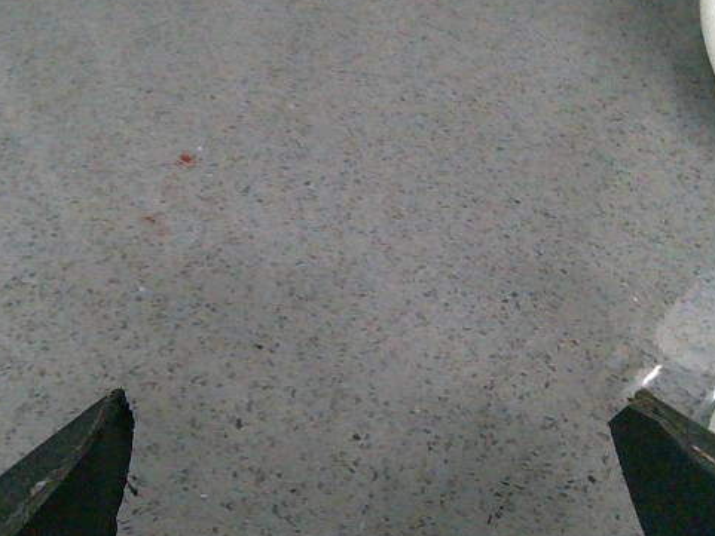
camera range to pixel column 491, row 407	8.7in.
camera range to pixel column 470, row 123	13.1in.
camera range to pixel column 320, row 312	9.7in.
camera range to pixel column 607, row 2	16.8in.
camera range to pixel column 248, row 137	12.7in.
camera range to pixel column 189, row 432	8.2in.
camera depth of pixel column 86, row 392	8.6in.
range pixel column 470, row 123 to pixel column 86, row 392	9.4in.
